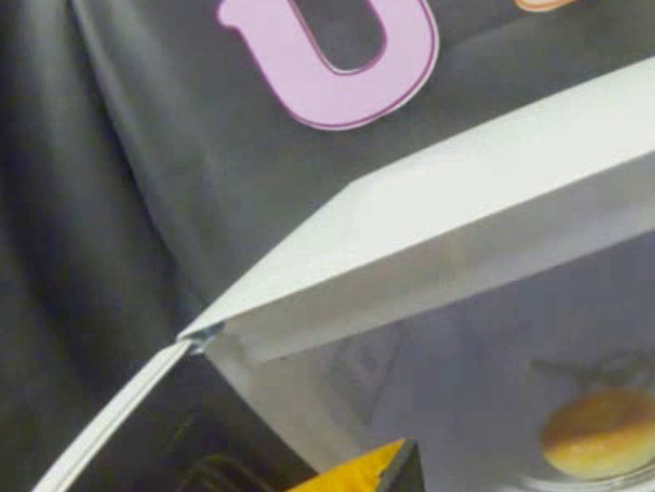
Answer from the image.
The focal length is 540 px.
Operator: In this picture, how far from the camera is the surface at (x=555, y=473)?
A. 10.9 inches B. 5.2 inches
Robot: A
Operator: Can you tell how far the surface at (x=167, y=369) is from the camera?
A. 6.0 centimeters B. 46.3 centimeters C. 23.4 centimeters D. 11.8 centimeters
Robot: C
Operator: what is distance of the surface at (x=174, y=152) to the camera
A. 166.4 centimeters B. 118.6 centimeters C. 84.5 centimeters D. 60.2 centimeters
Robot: C
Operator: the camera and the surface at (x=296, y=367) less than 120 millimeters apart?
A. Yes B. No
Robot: B
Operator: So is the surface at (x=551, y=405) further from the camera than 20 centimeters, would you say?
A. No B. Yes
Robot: B
